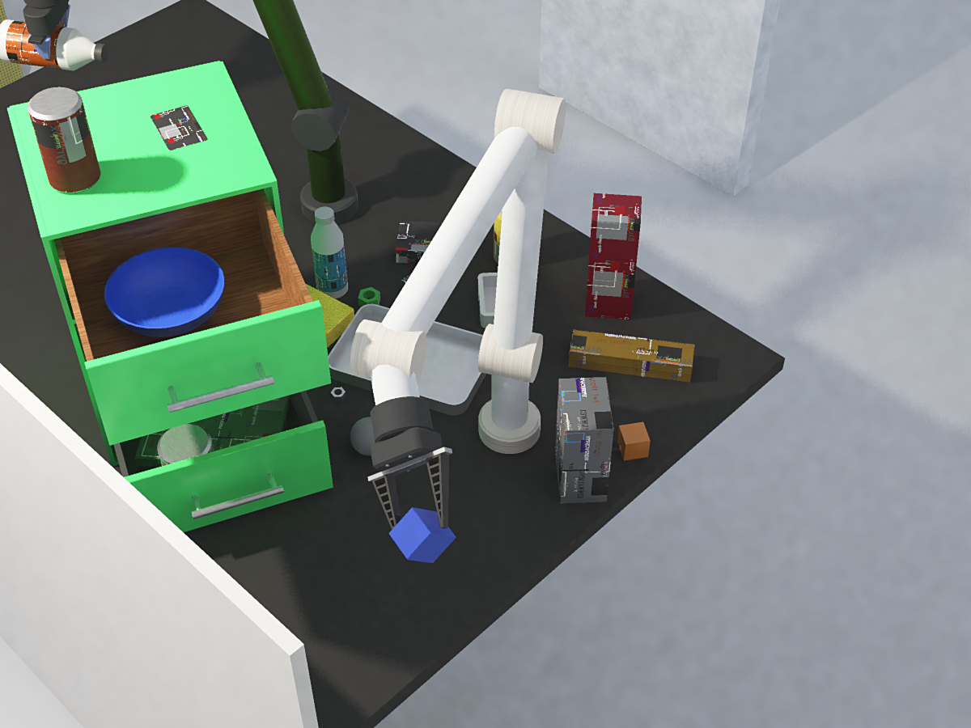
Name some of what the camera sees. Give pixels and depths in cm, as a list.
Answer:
- nut [369, 294]: 229.5 cm
- bottle [61, 48]: 230.1 cm

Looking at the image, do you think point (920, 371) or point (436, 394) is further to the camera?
point (920, 371)

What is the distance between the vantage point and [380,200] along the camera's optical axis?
2471mm

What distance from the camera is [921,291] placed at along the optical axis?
3.621 m

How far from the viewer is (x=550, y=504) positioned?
2008 millimetres

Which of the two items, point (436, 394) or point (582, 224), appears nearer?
point (436, 394)

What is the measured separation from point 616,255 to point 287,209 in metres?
0.626

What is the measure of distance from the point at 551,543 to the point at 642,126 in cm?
225.8

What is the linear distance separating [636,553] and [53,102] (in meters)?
1.748

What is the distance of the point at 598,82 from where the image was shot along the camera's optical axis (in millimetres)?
4023

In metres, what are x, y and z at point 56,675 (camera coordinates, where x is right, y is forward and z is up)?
(-0.815, 2.670, -0.591)

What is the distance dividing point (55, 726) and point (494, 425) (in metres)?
1.278

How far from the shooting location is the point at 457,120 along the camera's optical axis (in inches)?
162.23

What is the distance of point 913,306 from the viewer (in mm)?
3582

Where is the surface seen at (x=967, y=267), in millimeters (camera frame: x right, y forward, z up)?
(1263, 3684, 253)

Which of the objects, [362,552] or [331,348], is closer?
[362,552]

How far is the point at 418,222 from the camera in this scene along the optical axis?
2.384 metres

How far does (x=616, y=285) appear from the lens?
2213 mm
